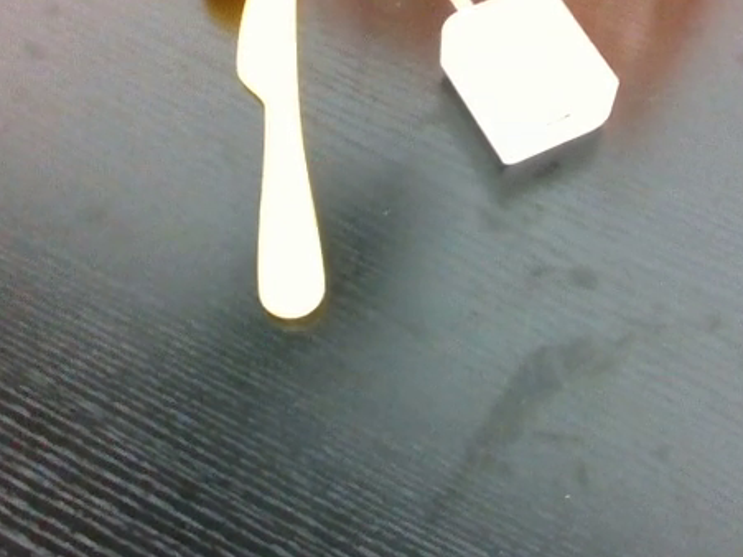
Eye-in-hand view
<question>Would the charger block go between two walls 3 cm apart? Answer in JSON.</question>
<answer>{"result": false}</answer>
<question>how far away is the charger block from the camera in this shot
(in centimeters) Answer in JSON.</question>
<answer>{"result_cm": 36.5}</answer>
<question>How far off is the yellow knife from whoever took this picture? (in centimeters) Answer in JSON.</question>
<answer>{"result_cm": 37.9}</answer>
